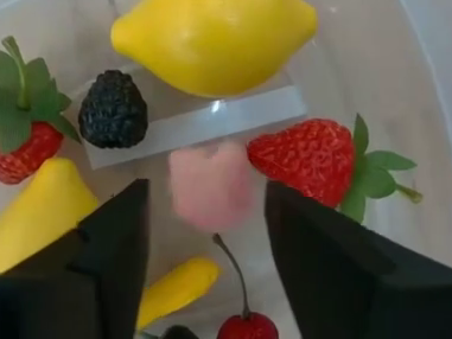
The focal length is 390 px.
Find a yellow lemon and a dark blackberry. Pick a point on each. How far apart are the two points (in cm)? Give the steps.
Yellow lemon: at (214, 31), depth ~ 12.1 cm
Dark blackberry: at (114, 107), depth ~ 13.1 cm
Difference in the image plane ~ 4.0 cm
Depth difference = 13.1 - 12.1 = 1.0 cm
Total distance = sqrt(difference in the image plane**2 + depth difference**2) = sqrt(4.0**2 + 1.0**2) = 4.1 cm
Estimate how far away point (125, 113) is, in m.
0.130
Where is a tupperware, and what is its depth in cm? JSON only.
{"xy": [388, 65], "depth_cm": 18.9}
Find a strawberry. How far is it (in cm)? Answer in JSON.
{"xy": [13, 125], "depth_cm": 13.7}
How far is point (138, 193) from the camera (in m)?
0.095
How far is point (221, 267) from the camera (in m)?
0.177
